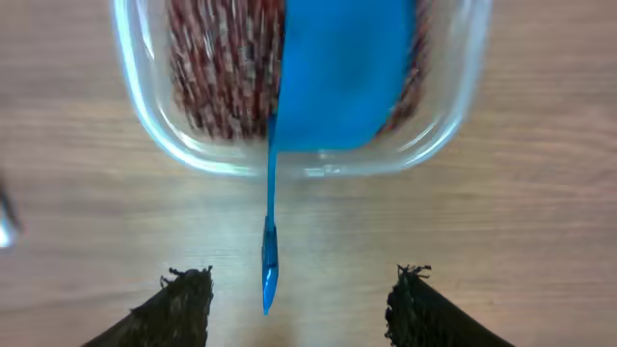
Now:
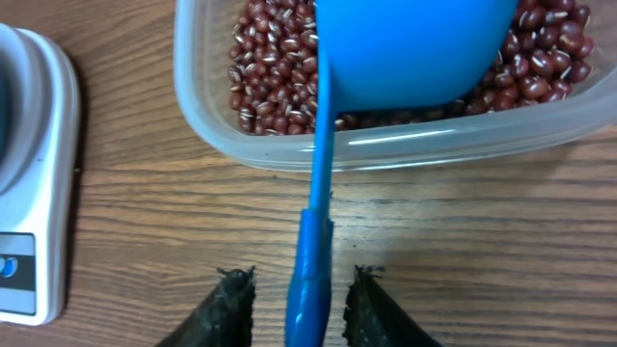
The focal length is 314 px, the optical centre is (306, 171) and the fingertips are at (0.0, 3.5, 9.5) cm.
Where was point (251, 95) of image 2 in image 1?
[194, 100]
